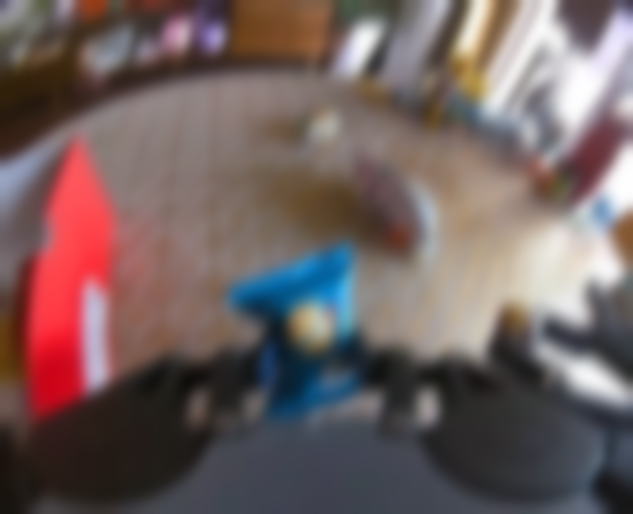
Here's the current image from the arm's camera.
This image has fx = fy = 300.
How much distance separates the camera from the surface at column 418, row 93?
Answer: The camera is 0.453 metres from the surface at column 418, row 93.
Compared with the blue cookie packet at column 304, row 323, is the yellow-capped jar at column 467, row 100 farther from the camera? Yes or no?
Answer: Yes.
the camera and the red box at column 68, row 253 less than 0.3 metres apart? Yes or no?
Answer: Yes.
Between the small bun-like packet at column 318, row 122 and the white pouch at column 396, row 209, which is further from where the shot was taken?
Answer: I'd go with the small bun-like packet.
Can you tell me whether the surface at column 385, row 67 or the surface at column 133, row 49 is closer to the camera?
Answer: The surface at column 133, row 49 is the nearer one.
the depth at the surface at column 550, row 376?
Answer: The surface at column 550, row 376 sits about 0.102 metres away.
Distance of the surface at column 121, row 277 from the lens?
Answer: Somewhere near 0.232 metres.
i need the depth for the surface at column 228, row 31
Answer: About 1.120 metres.
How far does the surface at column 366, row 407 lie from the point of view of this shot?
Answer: It's roughly 0.216 metres from the lens.
